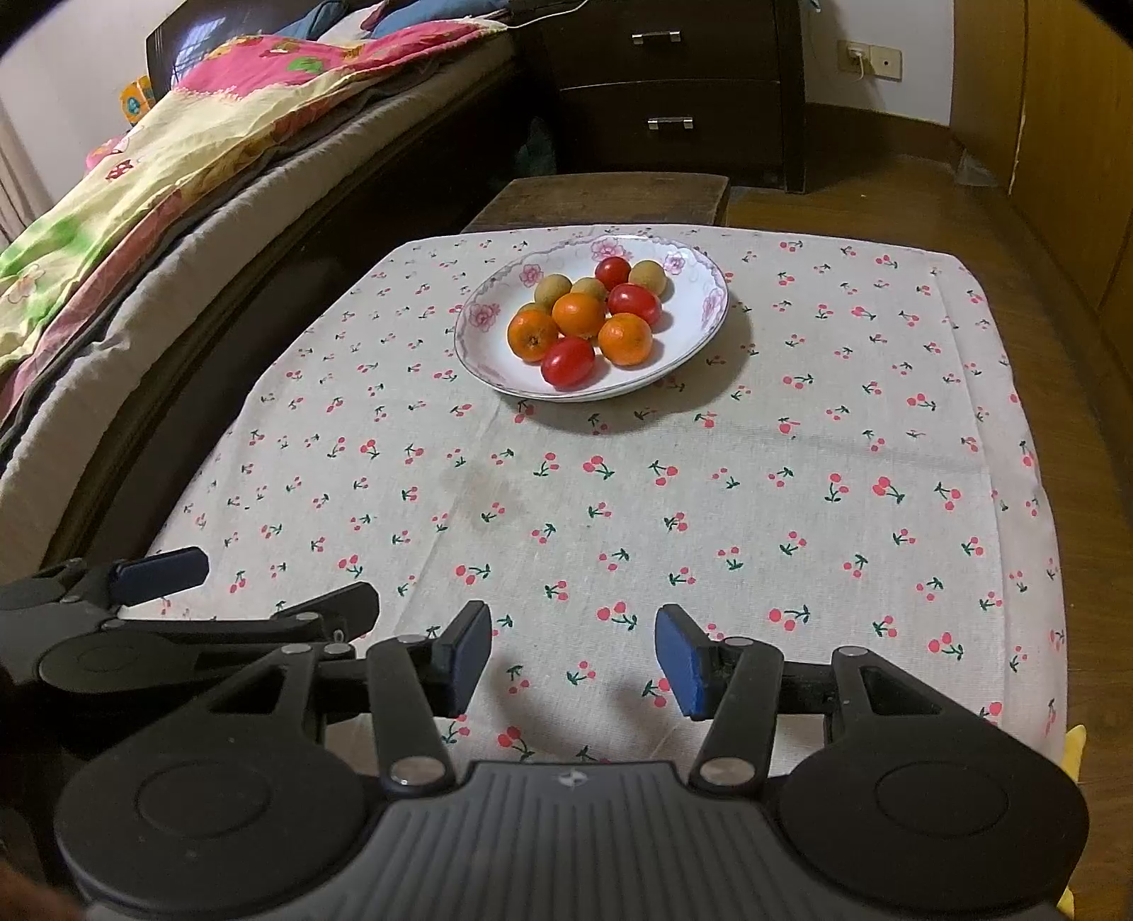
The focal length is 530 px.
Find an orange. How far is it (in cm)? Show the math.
Pixel: (627, 337)
Edge pixels: (598, 340), (651, 340)
Apparent size = 651 - 598 = 53 px
True size ~ 3.3 cm
Depth = focal length * true size / apparent size = 530 * 3.3 / 53 = 33.0 cm
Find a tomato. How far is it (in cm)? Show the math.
Pixel: (568, 363)
Edge pixels: (548, 382), (588, 342)
Apparent size = sqrt((588 - 548)**2 + (382 - 342)**2) = 57 px
True size ~ 3.6 cm
Depth = focal length * true size / apparent size = 530 * 3.6 / 57 = 33.5 cm
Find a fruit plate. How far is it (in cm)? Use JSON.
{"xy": [694, 302], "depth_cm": 33.9}
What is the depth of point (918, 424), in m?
0.26
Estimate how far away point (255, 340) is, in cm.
43.6
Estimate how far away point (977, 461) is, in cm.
23.4
